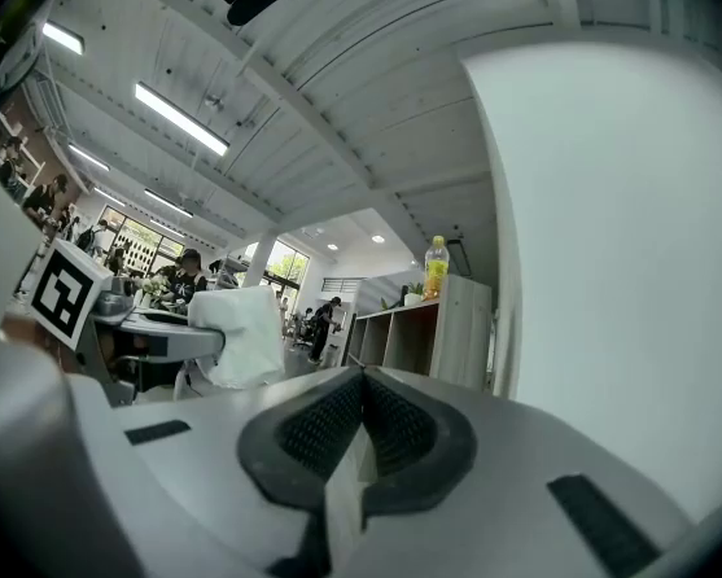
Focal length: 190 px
| nearest to cam (the spot at pixel 375,289|the yellow bottle) | The yellow bottle |
